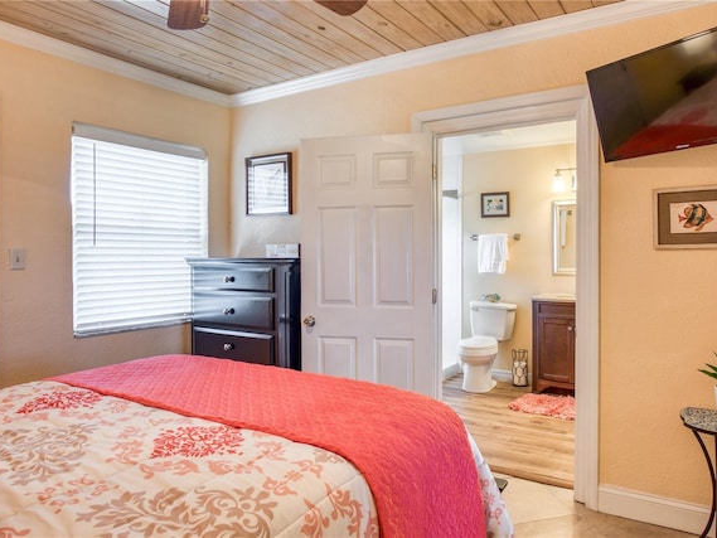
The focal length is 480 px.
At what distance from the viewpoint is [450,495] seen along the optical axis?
53.5 inches

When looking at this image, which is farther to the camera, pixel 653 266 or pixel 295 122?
pixel 295 122

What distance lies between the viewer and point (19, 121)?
260cm

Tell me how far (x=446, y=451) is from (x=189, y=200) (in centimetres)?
273

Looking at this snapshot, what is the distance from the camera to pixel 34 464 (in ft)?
3.68

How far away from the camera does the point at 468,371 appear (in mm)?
4478

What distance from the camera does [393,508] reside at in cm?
114

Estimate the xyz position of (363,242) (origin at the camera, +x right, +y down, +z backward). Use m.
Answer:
(0.03, -0.16, -2.89)

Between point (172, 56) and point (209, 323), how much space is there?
1.65 meters

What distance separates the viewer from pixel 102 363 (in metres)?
2.97

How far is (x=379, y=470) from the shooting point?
115 cm

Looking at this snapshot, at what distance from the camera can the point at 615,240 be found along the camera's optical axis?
7.48ft

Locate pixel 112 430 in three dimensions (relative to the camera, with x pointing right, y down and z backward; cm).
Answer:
(-67, 44, -134)

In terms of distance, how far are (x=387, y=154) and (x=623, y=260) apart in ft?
4.53

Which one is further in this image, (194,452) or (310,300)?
(310,300)

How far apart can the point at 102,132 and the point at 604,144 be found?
9.07ft

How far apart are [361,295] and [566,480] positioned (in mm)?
1539

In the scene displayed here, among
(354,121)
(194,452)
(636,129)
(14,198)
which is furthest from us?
(354,121)

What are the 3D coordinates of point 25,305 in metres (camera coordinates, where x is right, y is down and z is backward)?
(-1.78, 0.20, -2.65)

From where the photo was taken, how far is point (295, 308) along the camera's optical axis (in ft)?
9.84

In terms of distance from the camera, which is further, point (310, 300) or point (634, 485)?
point (310, 300)

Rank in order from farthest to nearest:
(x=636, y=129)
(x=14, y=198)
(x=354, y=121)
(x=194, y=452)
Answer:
(x=354, y=121), (x=14, y=198), (x=636, y=129), (x=194, y=452)

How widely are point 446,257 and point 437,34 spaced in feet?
8.70
